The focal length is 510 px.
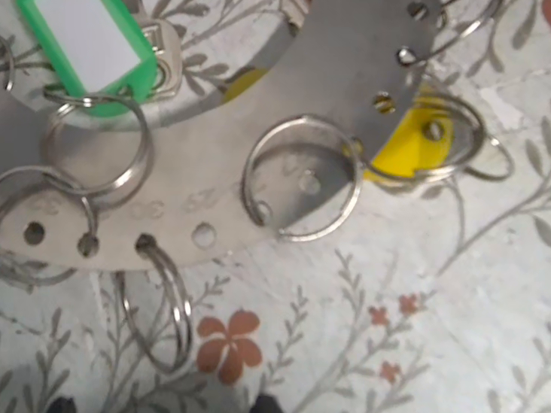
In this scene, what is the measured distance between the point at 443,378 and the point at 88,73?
9.6 cm

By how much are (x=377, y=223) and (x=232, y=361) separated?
4.1 centimetres

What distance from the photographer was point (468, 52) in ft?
0.414

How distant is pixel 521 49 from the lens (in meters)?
0.128

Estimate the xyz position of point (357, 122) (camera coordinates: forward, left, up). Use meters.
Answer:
(0.109, -0.016, 0.017)

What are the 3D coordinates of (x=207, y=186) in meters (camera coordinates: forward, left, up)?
(0.102, 0.014, 0.004)

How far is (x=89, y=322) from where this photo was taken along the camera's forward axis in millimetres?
108

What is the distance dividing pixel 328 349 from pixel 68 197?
6.1 centimetres

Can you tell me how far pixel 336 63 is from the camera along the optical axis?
4.40 inches

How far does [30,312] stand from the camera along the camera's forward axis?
0.107 meters

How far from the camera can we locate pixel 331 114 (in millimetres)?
109

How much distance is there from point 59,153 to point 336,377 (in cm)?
7.1

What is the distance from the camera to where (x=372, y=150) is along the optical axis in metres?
0.109

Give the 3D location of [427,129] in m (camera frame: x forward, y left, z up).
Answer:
(0.117, -0.031, 0.016)

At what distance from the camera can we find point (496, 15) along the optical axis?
0.128 metres

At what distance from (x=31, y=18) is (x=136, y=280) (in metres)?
0.065

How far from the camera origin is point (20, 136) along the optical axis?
0.100m

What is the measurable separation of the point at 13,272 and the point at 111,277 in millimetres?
22
